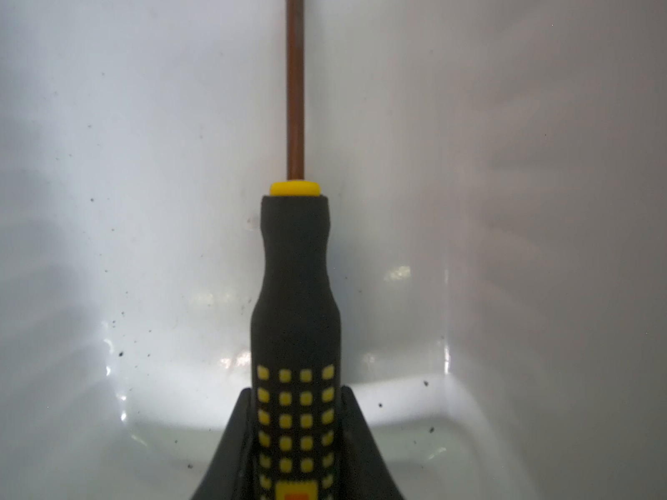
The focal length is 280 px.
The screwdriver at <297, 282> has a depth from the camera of 7.5 centimeters.
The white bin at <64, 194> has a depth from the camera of 8.9 centimeters.
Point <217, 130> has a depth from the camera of 8.9 centimeters.
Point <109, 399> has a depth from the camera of 11.0 centimeters.
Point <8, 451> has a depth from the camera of 7.9 centimeters.
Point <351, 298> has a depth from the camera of 10.5 centimeters.
